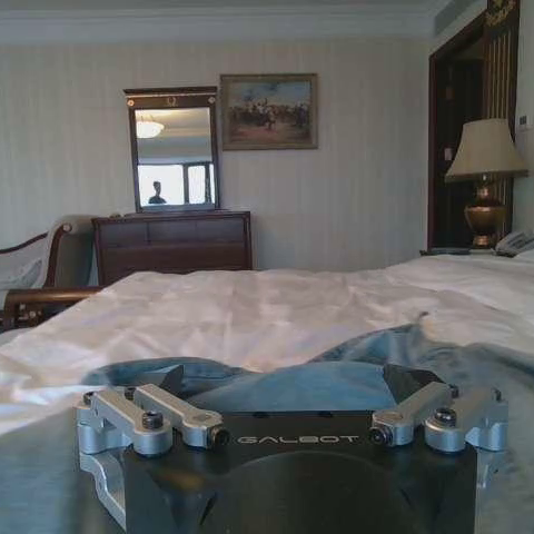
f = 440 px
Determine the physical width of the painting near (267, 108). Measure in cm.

76.8 cm

